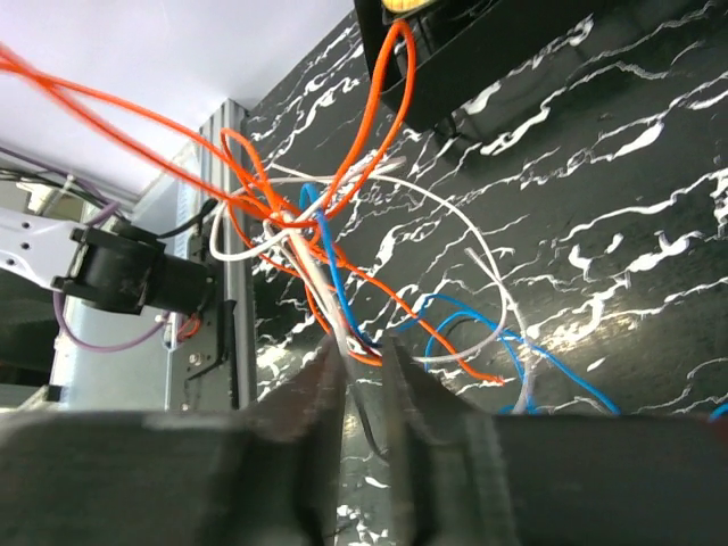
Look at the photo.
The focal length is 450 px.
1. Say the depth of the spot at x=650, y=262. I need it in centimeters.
Its depth is about 23.6 centimeters.
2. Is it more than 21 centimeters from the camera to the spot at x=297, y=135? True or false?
True.
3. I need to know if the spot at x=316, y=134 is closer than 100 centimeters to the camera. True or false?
True.
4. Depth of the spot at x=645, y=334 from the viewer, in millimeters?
That's 228 millimeters.
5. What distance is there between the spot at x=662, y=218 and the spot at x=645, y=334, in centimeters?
The distance is about 6.4 centimeters.
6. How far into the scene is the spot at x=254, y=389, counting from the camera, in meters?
0.430 meters, roughly.
